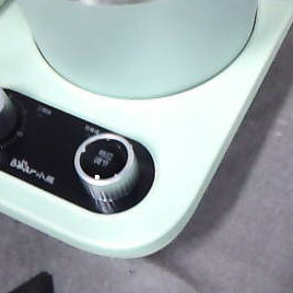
1. Report the depth value at the point at (13, 161). (Unit: inches) Format: JSON
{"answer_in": 11.6}
2. is the point at (272, 277) closer than 5 in to the camera
Format: JSON
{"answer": false}
3. Distance of the point at (1, 151) from the lens? (Unit: inches) Format: JSON
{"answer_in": 11.8}
4. Estimate the camera's range to the point at (225, 57). (Unit: inches) Format: JSON
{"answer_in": 12.1}
5. I'm wondering how far the point at (272, 277) is from the point at (1, 151). (Unit: inches) Format: JSON
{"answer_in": 7.1}
6. Between the point at (13, 161) and the point at (246, 220), what's the distance? (Unit: inches) Format: JSON
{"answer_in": 5.9}
7. If I'm looking through this camera, how far away is the point at (260, 266)? (Unit: inches) Format: JSON
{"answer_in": 12.0}
